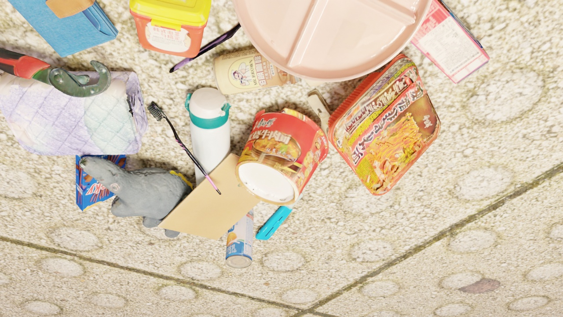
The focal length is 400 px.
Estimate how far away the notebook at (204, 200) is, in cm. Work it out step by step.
Opposite edges: (163, 228), (237, 155)
Actual size parallel to the image plane ≈ 19.4 cm
Size in pixels = sqrt((237 - 163)^2 + (228 - 155)^2) = 104 px
Depth = focal length * actual size / size in pixels = 400 * 19.4 / 104 = 74.6 cm
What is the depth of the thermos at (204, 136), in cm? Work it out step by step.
Opposite edges: (196, 90), (210, 174)
Actual size parallel to the image plane ≈ 14.7 cm
Size in pixels = sqrt((210 - 196)^2 + (174 - 90)^2) = 85 px
Depth = focal length * actual size / size in pixels = 400 * 14.7 / 85 = 69.2 cm
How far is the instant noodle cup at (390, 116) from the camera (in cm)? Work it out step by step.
Opposite edges: (415, 64), (333, 146)
Actual size parallel to the image plane ≈ 17.8 cm
Size in pixels = sqrt((415 - 333)^2 + (146 - 64)^2) = 116 px
Depth = focal length * actual size / size in pixels = 400 * 17.8 / 116 = 61.4 cm
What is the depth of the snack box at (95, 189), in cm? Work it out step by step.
Opposite edges: (82, 157), (82, 210)
Actual size parallel to the image plane ≈ 9.8 cm
Size in pixels = 210 - 157 = 53 px
Depth = focal length * actual size / size in pixels = 400 * 9.8 / 53 = 74.0 cm
